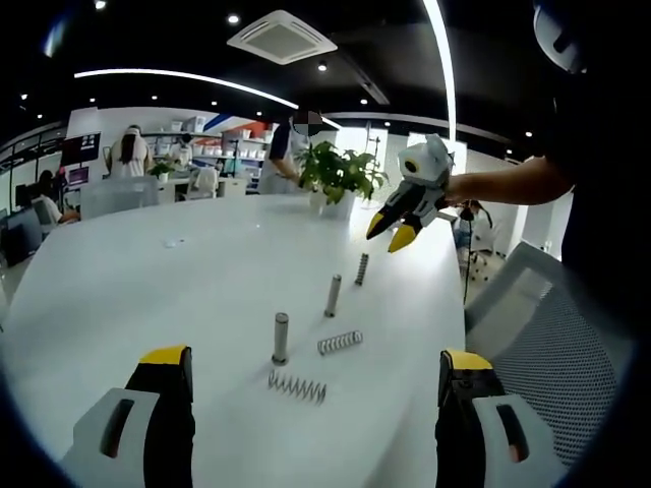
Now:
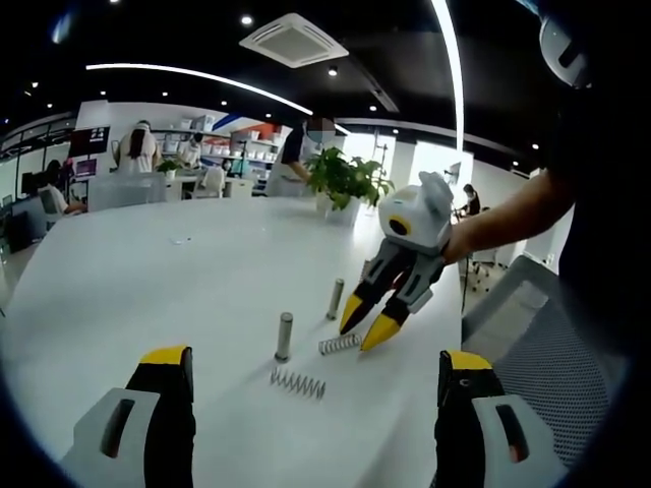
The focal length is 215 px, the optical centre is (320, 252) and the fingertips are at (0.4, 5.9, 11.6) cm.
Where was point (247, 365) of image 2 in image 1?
[244, 369]
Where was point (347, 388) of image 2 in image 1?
[348, 389]
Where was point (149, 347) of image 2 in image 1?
[147, 348]
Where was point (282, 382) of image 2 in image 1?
[280, 386]
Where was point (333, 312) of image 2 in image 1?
[331, 309]
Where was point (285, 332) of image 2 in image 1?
[281, 334]
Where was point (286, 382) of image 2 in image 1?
[284, 386]
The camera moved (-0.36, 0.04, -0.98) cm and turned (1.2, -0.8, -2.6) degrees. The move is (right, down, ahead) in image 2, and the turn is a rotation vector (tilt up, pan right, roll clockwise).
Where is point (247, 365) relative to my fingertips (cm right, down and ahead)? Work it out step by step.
Match in image 1: (244, 369)
Lens distortion: too large to triangulate
Depth by eye: about 18.5 cm
Right of the camera: about -7.2 cm
Down from the camera: about 11.3 cm
From the fingertips = (right, down, depth) - fingertips = (-7.2, 11.3, 18.5) - (0.4, 5.9, 11.6) = (-7.6, 5.4, 6.9) cm
Would closing now pinch that exact spot? no
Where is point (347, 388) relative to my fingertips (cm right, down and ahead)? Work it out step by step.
Match in image 1: (348, 389)
Lens distortion: too large to triangulate
Depth by eye: about 17.8 cm
Right of the camera: about 2.7 cm
Down from the camera: about 13.3 cm
From the fingertips = (right, down, depth) - fingertips = (2.7, 13.3, 17.8) - (0.4, 5.9, 11.6) = (2.3, 7.4, 6.2) cm
Would closing now pinch that exact spot? no
